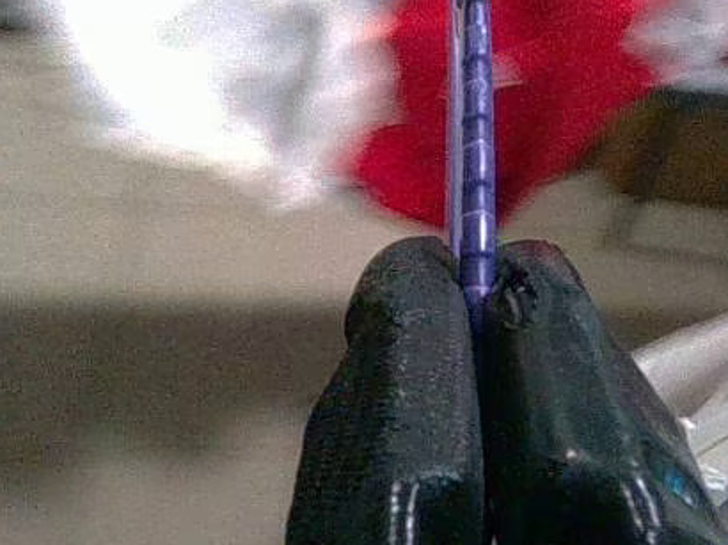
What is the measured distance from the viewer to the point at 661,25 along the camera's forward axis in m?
0.416

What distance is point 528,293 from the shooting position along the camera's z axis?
0.242 feet

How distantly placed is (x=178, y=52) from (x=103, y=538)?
2.499 feet

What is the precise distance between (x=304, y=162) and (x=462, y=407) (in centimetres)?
30.2

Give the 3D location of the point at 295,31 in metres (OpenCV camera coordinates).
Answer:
(-0.034, -0.120, 0.354)

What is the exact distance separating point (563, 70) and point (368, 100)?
112 mm

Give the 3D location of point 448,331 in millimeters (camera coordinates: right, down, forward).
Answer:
(8, 6, 72)

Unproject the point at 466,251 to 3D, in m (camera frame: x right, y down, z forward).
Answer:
(0.012, -0.002, 0.083)

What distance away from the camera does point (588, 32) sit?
1.245 ft

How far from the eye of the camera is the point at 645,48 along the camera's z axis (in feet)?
1.324

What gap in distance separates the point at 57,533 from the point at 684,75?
0.874 meters

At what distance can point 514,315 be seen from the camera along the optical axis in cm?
7.2

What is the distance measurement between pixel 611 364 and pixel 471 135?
0.043 m

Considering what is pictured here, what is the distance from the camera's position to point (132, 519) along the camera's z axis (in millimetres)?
944

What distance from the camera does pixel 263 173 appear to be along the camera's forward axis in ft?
1.140

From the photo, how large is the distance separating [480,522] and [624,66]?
38.4 centimetres

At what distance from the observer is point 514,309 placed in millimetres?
72

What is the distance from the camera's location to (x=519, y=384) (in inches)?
2.55
